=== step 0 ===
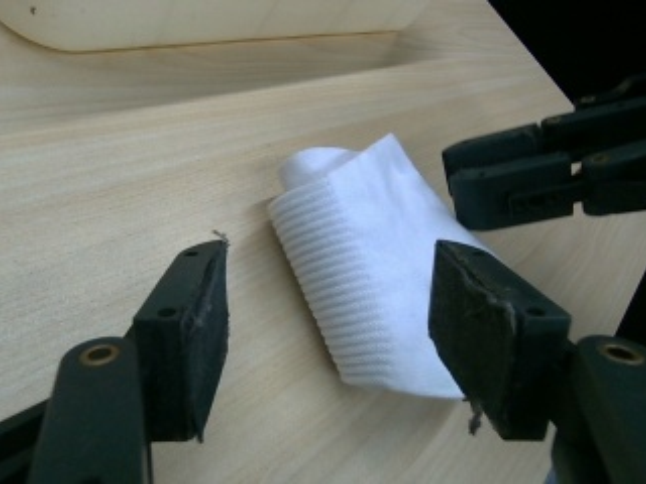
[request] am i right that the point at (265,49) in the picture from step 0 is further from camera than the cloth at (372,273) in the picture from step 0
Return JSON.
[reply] {"result": true}
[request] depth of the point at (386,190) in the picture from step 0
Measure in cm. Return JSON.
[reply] {"result_cm": 16.4}
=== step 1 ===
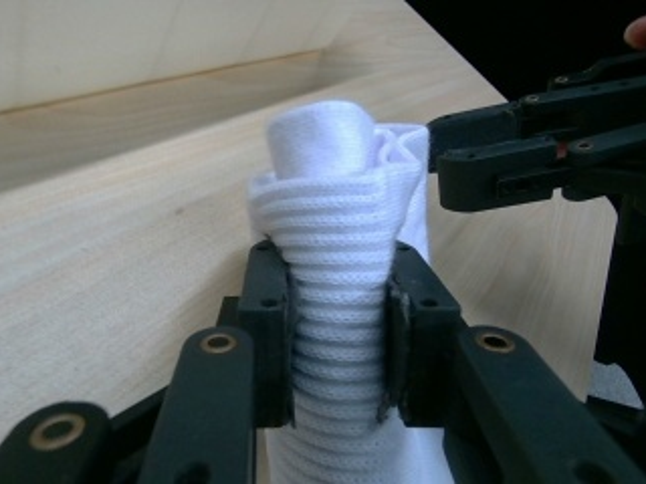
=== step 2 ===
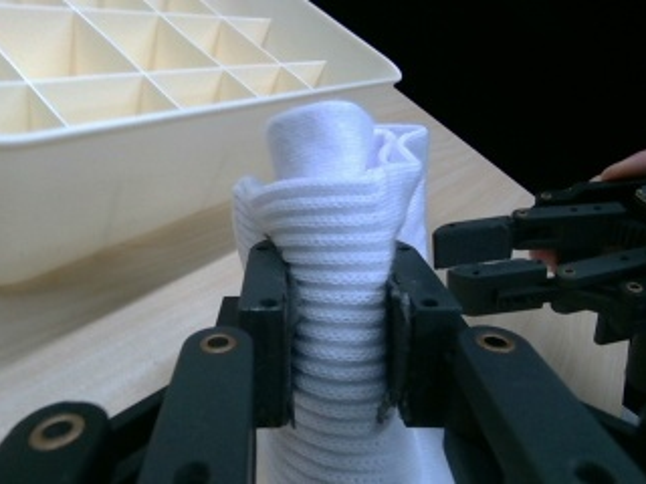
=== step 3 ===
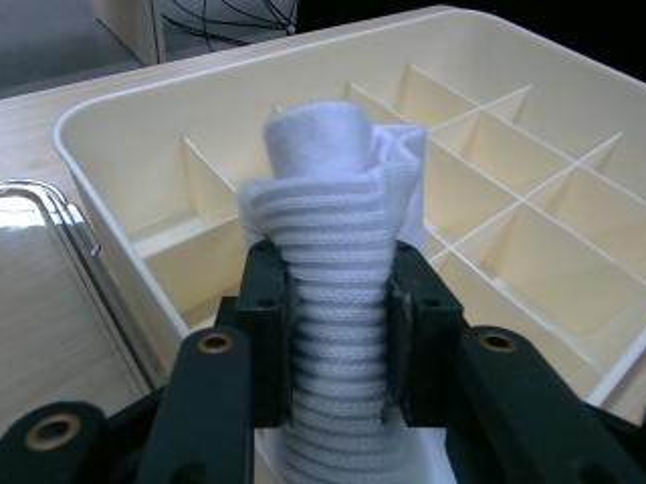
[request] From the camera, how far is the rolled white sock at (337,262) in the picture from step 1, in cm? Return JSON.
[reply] {"result_cm": 8.5}
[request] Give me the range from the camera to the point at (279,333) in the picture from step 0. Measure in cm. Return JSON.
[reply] {"result_cm": 15.8}
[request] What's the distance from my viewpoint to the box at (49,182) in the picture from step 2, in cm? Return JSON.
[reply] {"result_cm": 12.6}
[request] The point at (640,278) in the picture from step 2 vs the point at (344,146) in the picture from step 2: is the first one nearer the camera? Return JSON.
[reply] {"result": false}
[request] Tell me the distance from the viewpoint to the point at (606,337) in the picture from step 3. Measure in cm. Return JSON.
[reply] {"result_cm": 20.5}
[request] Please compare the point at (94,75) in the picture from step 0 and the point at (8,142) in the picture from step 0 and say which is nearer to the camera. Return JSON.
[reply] {"result": "point at (8,142) in the picture from step 0"}
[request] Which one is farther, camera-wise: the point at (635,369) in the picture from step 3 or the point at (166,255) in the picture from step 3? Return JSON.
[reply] {"result": "point at (635,369) in the picture from step 3"}
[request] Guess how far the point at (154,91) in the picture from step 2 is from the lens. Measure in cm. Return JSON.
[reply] {"result_cm": 21.1}
